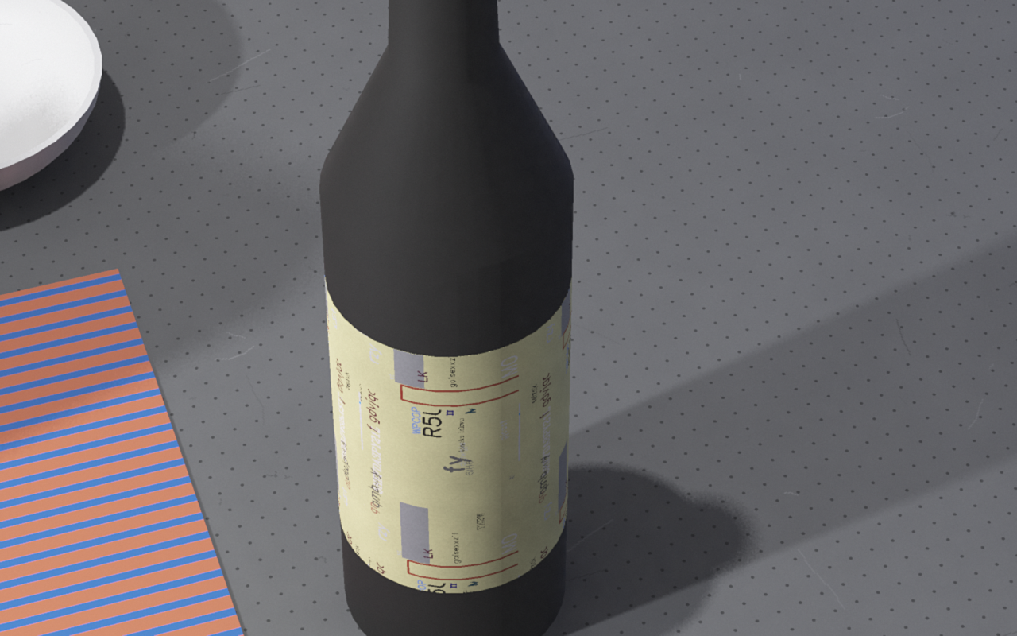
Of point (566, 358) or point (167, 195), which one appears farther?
point (167, 195)

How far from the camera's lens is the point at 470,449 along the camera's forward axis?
89.3 cm

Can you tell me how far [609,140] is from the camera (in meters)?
1.157

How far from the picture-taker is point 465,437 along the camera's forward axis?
2.915 ft

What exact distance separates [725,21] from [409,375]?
386mm

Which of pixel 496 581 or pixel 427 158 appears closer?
pixel 427 158

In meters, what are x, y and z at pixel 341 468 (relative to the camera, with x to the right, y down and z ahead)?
(-0.054, 0.049, 0.935)

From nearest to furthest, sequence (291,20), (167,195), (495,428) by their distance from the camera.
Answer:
1. (495,428)
2. (167,195)
3. (291,20)

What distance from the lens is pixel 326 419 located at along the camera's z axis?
1.050m

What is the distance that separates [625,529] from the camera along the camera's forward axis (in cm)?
101.3

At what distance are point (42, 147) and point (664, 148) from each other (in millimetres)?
245

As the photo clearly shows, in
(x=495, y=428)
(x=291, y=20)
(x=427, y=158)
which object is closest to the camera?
(x=427, y=158)

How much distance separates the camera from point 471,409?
880mm

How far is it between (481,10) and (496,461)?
0.529 ft

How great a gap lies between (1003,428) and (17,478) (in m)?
0.354

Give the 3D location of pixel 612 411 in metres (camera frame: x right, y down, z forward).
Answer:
(0.038, 0.034, 1.053)

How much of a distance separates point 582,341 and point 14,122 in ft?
0.835

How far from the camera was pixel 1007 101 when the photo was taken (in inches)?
46.21

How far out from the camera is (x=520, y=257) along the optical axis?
844 millimetres

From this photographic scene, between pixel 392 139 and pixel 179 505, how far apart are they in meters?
0.239

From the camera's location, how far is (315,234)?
111.8cm

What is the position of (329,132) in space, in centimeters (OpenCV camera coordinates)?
(-7.2, -7.4, 116.0)

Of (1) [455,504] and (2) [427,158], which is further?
(1) [455,504]
